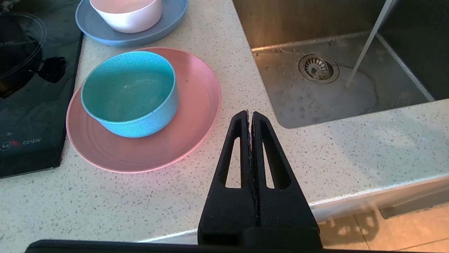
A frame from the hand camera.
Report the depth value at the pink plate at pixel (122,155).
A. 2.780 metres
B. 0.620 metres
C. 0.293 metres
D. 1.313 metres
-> C
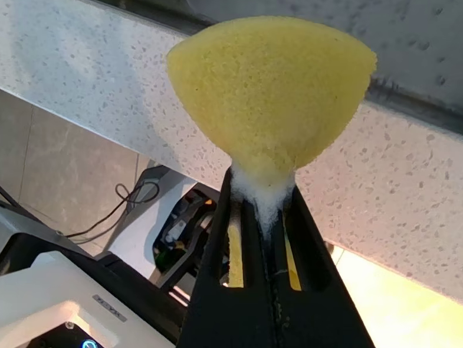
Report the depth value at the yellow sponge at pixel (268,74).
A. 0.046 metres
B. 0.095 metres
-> B
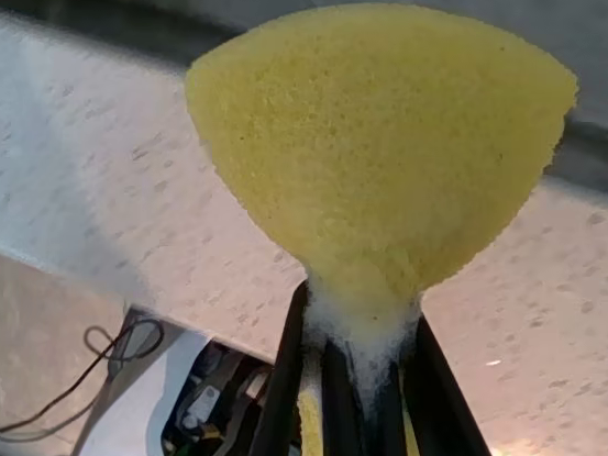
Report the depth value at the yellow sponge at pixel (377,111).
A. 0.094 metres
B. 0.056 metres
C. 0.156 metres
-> A
